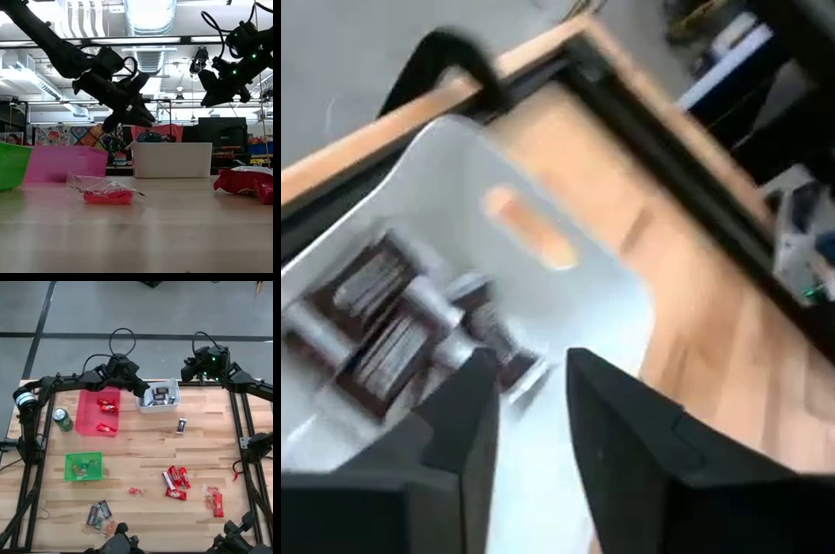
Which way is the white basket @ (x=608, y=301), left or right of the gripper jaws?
Right

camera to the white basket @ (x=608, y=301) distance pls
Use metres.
0.253 m

